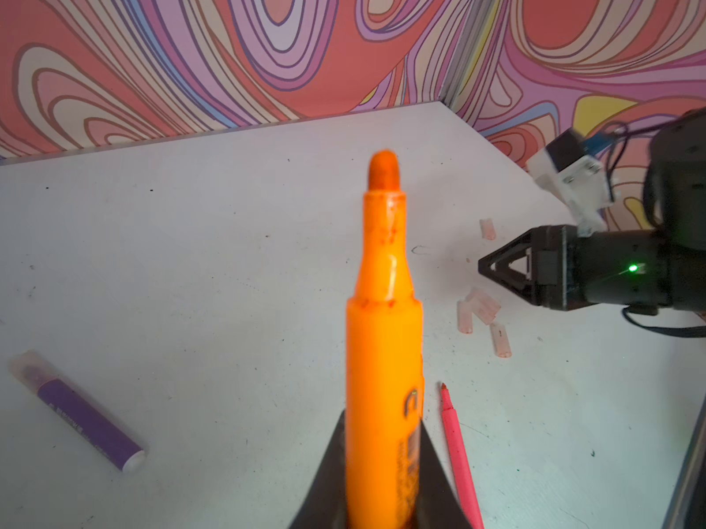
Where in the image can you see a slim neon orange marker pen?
[383, 349]

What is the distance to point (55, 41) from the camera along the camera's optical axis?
1.224 feet

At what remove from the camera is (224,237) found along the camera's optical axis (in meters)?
0.384

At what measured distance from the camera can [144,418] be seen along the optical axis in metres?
0.265

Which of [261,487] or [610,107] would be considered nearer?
[261,487]

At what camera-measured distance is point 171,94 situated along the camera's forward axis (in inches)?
18.29

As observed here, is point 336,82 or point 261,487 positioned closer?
point 261,487

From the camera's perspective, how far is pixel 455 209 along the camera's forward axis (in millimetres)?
497

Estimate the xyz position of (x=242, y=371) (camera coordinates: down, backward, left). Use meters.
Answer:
(0.096, -0.298, 0.105)

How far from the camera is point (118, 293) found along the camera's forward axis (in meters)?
0.323

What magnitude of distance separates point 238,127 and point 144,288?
333mm

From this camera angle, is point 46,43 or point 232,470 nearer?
point 232,470

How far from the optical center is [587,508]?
272mm

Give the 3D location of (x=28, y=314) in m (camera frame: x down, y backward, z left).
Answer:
(0.043, -0.299, 0.295)

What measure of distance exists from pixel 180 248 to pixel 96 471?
20.4 centimetres

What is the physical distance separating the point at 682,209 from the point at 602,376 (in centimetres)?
29.1

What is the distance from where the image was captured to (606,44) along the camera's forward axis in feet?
1.588

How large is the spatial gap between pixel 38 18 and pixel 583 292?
0.617m
